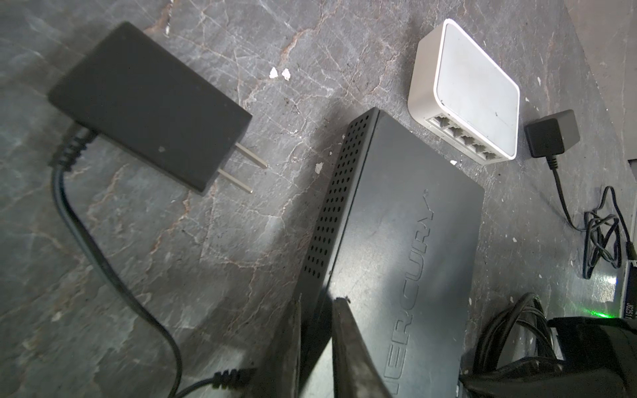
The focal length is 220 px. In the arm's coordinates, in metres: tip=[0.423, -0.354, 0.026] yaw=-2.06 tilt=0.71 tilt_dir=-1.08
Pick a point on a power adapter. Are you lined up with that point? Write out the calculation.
Power adapter: pixel (129, 93)
Spot straight below the gripper: (315, 317)
Error right in the image ≈ -0.067 m
Error up in the image ≈ 0.077 m
Image right, in the arm's axes = (cos(yaw), sin(yaw)) = (cos(-2.06), sin(-2.06)) = (-0.470, -0.883)
Image up, in the arm's axes = (-sin(yaw), cos(yaw)) = (0.883, -0.470)
Move = error right * image right + error up * image up = -0.067 * (-0.470, -0.883) + 0.077 * (0.883, -0.470) = (0.099, 0.023) m
Goal = tip + move = (0.423, -0.354) + (0.099, 0.023) = (0.522, -0.331) m
Length of the move = sqrt(0.099^2 + 0.023^2) = 0.102 m
Lined up (within 0.02 m)? 0.102 >= 0.02, so no
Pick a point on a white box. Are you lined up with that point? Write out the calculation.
White box: pixel (463, 100)
Spot straight below the gripper: (315, 317)
Error right in the image ≈ 0.118 m
Error up in the image ≈ 0.115 m
Image right, in the arm's axes = (cos(yaw), sin(yaw)) = (cos(-2.06), sin(-2.06)) = (-0.470, -0.883)
Image up, in the arm's axes = (-sin(yaw), cos(yaw)) = (0.883, -0.470)
Move = error right * image right + error up * image up = 0.118 * (-0.470, -0.883) + 0.115 * (0.883, -0.470) = (0.046, -0.158) m
Goal = tip + move = (0.423, -0.354) + (0.046, -0.158) = (0.469, -0.512) m
Length of the move = sqrt(0.046^2 + (-0.158)^2) = 0.165 m
Lined up (within 0.02 m)? 0.165 >= 0.02, so no
